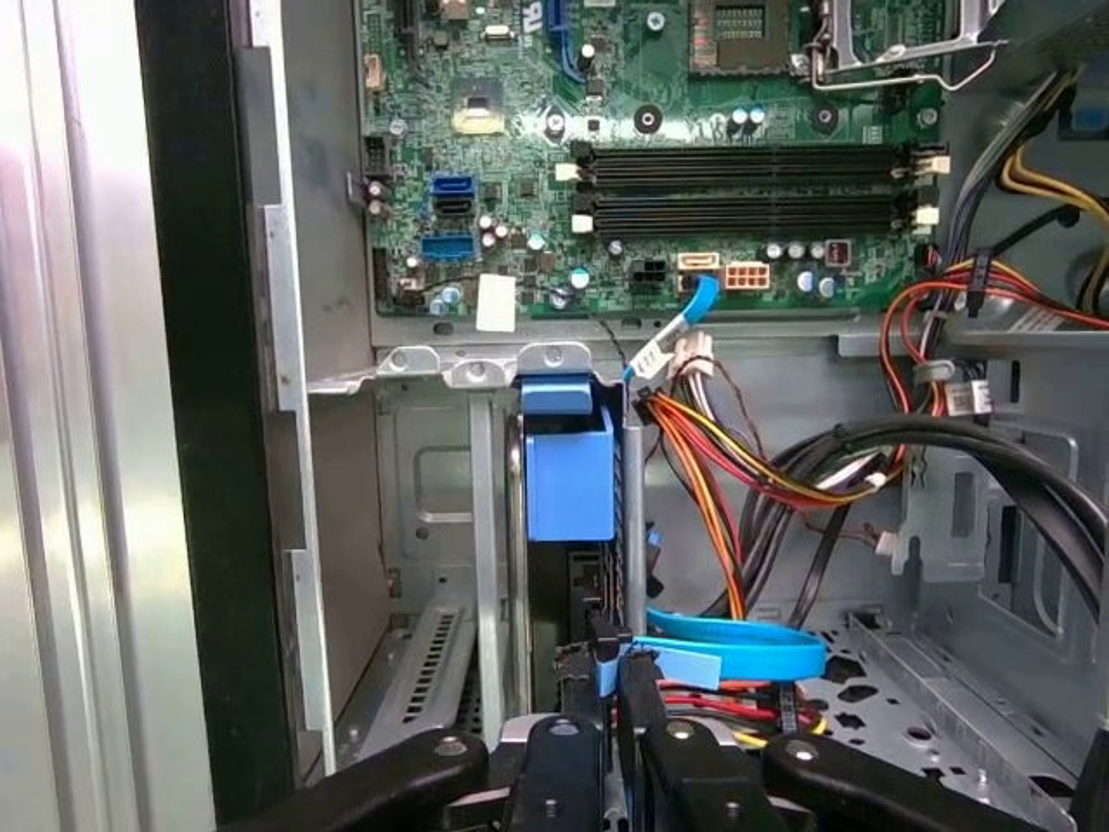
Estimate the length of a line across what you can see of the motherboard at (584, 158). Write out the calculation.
Actual span ≈ 24.1 cm
Endpoints: (364, 158), (945, 158)
Apparent span = 945 − 364 = 581 px
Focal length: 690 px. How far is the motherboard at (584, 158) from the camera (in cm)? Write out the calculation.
Distance = focal length × actual span ÷ apparent span = 690 × 24.1 ÷ 581 = 28.6 cm
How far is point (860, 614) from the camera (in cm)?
33.4
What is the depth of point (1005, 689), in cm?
26.4
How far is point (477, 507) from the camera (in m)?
0.174
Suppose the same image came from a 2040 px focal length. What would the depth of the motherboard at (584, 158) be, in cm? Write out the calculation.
Distance = focal length × actual span ÷ apparent span = 2040 × 24.1 ÷ 581 = 84.6 cm
